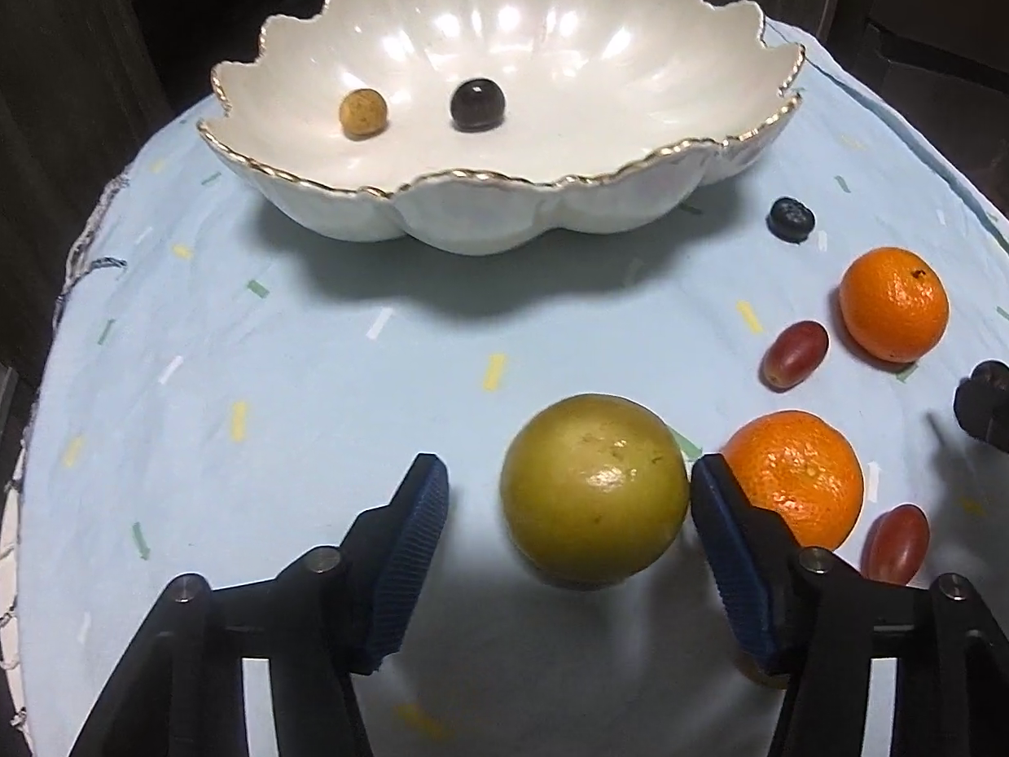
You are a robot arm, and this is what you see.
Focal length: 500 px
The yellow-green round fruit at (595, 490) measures 4.4cm across.
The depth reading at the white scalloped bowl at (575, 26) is 29.1cm.
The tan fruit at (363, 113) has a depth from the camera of 22.6cm.
